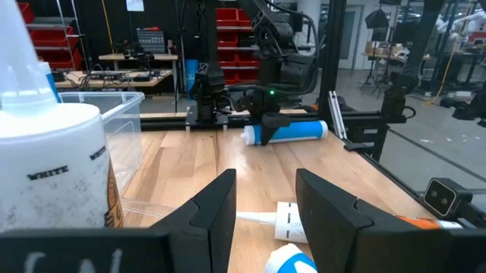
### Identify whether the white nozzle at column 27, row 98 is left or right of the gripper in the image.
left

